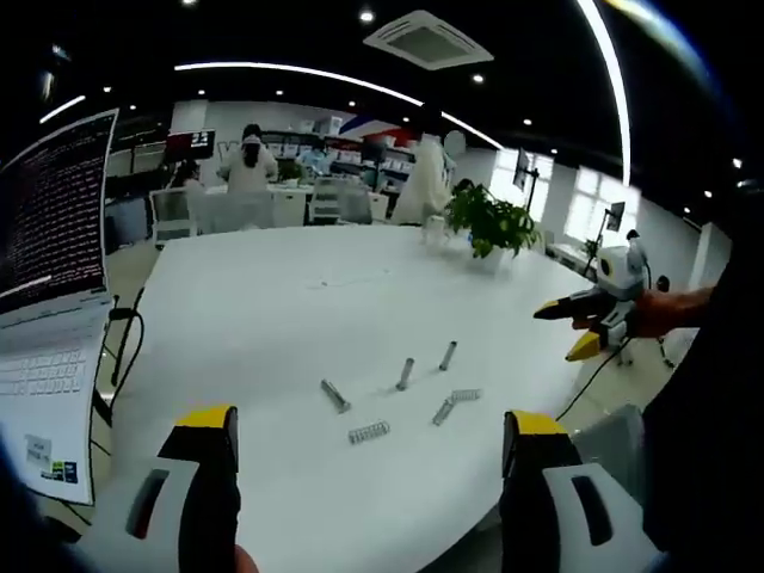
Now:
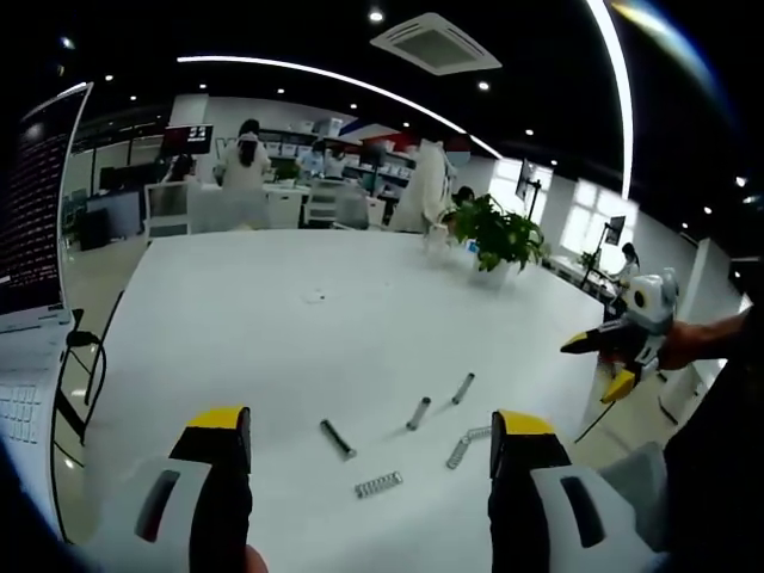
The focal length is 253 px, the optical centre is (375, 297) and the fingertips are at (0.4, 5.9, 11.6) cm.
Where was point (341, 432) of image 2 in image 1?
[337, 388]
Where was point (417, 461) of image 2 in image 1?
[404, 415]
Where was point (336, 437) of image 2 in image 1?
[333, 392]
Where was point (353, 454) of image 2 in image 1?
[348, 406]
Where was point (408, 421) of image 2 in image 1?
[398, 383]
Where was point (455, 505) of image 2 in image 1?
[438, 456]
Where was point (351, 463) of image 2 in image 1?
[346, 415]
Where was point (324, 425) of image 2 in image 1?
[323, 384]
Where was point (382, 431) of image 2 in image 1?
[374, 388]
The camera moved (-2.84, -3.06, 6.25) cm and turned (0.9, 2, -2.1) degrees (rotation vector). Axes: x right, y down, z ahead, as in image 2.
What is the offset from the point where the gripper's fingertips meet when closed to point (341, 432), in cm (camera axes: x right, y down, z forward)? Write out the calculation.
Same point in image 1: (337, 388)
Lens distortion: too large to triangulate
Depth ~ 28.1 cm
Right of the camera ~ -4.3 cm
Down from the camera ~ 16.8 cm
Offset = (right, down, depth) - fingertips = (-4.3, 16.8, 28.1) - (0.4, 5.9, 11.6) = (-4.7, 10.9, 16.5) cm
Would closing now pinch that exact spot? no
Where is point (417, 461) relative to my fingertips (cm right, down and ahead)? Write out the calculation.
Same point in image 1: (404, 415)
Lens distortion: too large to triangulate
Depth ~ 25.9 cm
Right of the camera ~ 5.1 cm
Down from the camera ~ 20.0 cm
Offset = (right, down, depth) - fingertips = (5.1, 20.0, 25.9) - (0.4, 5.9, 11.6) = (4.7, 14.1, 14.3) cm
Would closing now pinch that exact spot? no
